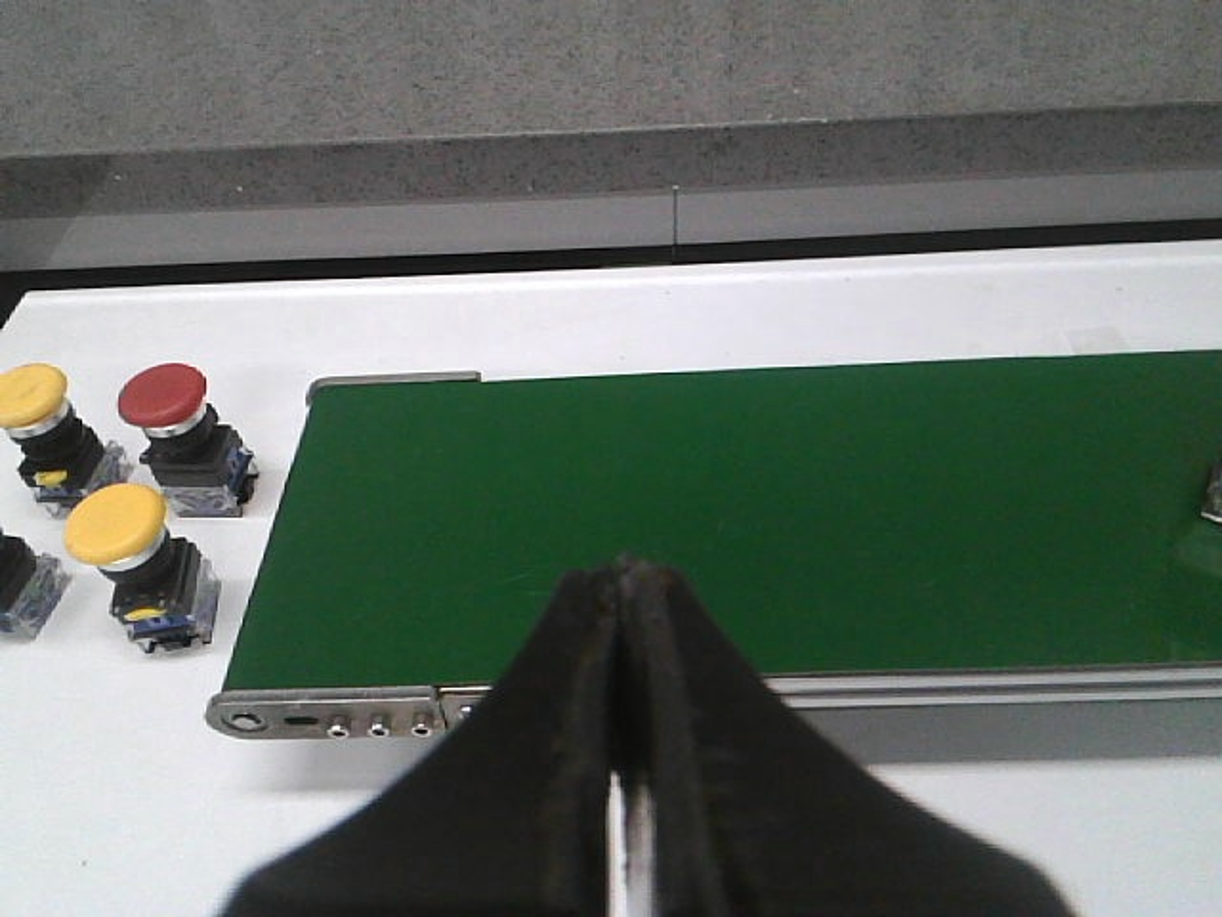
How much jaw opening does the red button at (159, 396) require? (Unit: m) about 0.036 m
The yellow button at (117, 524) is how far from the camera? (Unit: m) about 0.369 m
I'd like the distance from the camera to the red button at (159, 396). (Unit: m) about 0.418 m
